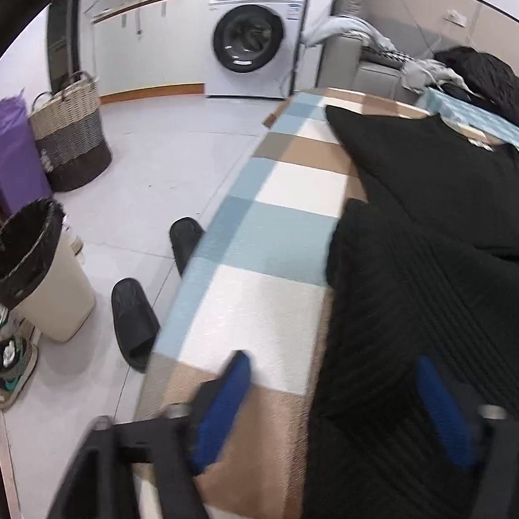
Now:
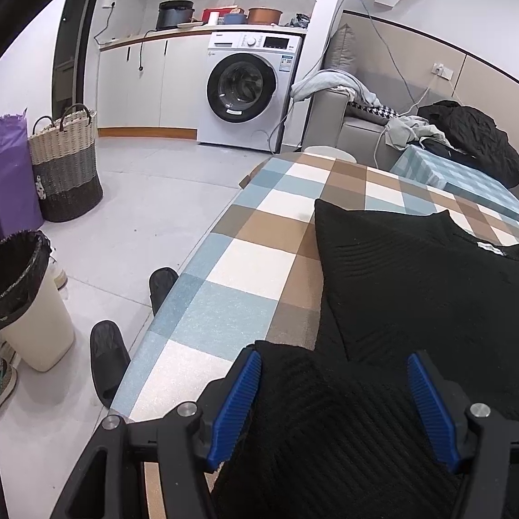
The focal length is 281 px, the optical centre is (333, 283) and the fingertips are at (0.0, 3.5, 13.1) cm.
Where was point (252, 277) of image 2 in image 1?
[304, 195]
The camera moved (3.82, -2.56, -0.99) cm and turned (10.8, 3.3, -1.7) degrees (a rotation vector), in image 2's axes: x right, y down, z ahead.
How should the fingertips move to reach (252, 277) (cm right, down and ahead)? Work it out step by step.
Same point in image 1: (304, 195)
Lens distortion: small
Corrected for the turn = (304, 195) rotated by (-10.8, -3.3, 1.7) degrees = (291, 249)
Shift in x = 291 − 252 = 39 px
Pixels from centre = 291 − 333 = -42 px
Depth = (focal length × move right − pixels from centre × move ahead) / shift = (281 × 3.82 − (-42) × (-0.99)) / 39 = (1073.42 − 41.58) / 39 = 1031.84 / 39 = 26.5 cm
Right of the camera ≈ -7.8 cm
Down from the camera ≈ -0.6 cm
Offset = (right, down, depth) − fingertips = (-7.8, -0.6, 26.5) − (0.0, 3.5, 13.1) = (-7.8, -4.1, 13.4) cm
Between the fingers? no
